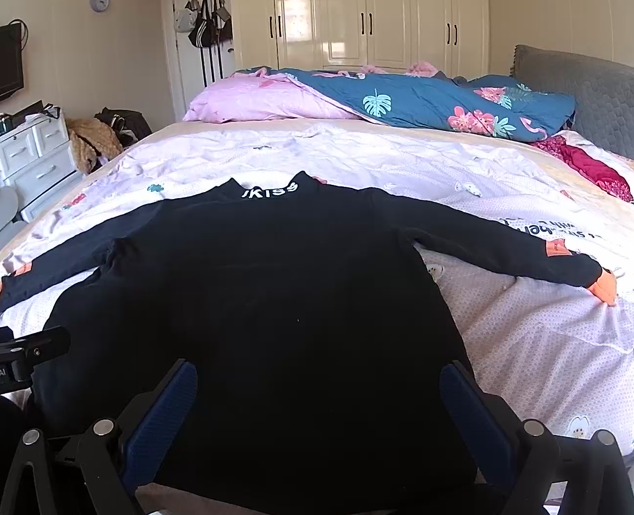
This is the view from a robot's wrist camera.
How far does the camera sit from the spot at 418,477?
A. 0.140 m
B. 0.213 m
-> A.
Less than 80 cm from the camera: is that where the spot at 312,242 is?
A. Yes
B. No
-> A.
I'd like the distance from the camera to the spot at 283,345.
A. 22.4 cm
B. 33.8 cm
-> A.
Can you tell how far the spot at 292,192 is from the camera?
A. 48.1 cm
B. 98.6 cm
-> A.
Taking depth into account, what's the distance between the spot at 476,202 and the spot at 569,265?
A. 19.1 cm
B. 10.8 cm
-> A.
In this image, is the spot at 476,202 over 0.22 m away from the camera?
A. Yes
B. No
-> A.
